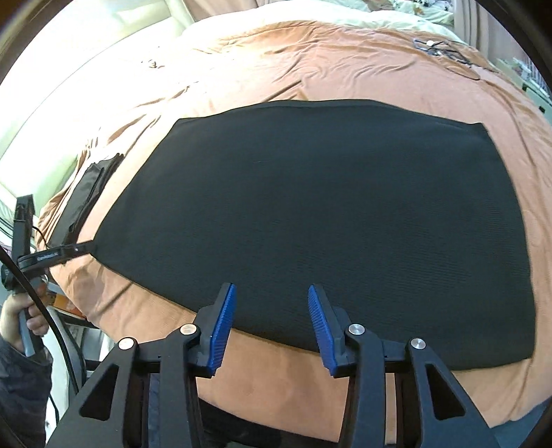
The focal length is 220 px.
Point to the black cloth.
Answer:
(345, 215)

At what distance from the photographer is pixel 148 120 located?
0.564m

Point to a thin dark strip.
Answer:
[89,194]

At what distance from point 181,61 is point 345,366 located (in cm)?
112.4

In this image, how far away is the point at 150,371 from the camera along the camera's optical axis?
0.192ft

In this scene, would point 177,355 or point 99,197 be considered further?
point 99,197

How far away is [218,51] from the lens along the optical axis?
75.0 cm

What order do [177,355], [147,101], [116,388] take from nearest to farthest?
[116,388]
[177,355]
[147,101]

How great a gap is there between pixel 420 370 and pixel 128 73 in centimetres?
128.1

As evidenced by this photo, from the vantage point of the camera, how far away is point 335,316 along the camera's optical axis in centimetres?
8.4

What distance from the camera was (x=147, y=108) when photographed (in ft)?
1.941

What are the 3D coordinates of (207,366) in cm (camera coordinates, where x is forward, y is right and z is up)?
(6.0, -2.3, -4.8)

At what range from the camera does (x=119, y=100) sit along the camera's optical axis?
26.63 inches

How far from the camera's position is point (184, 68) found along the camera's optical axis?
700mm

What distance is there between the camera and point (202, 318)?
0.278 feet

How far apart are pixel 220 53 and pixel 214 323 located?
3.480ft

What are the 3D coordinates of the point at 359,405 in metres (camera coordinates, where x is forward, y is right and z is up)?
(0.040, 0.022, -0.048)
